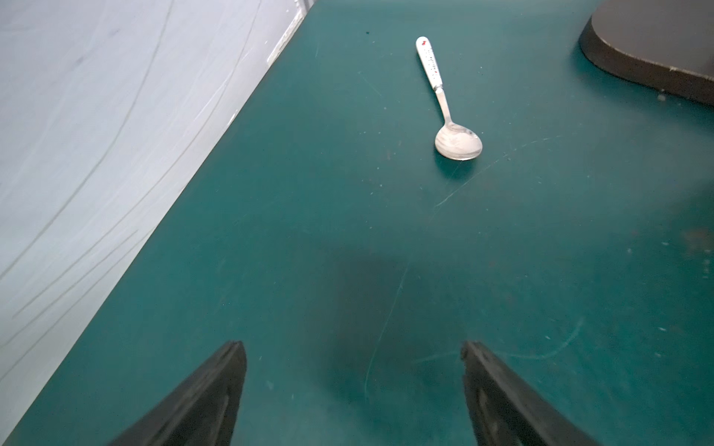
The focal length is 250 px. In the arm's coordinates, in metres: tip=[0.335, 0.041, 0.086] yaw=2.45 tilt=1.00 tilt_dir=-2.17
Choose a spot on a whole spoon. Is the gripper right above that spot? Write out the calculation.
Whole spoon: pixel (457, 143)
Going straight down, the gripper lands at: (371, 363)
Gap right in the picture ≈ 0.079 m
Gap up in the picture ≈ 0.147 m
Picture right, in the arm's axes = (cos(yaw), sin(yaw)) = (cos(2.45), sin(2.45)) = (-0.770, 0.638)
Picture up, in the arm's axes = (-sin(yaw), cos(yaw)) = (-0.638, -0.770)
Move = gap right * picture right + gap up * picture up = 0.079 * (-0.770, 0.638) + 0.147 * (-0.638, -0.770) = (-0.155, -0.063) m
Goal = tip + move = (0.335, 0.041) + (-0.155, -0.063) = (0.180, -0.022) m
Distance to move = sqrt((-0.155)^2 + (-0.063)^2) = 0.167 m
Lined up (within 0.02 m)? 0.167 >= 0.02, so no
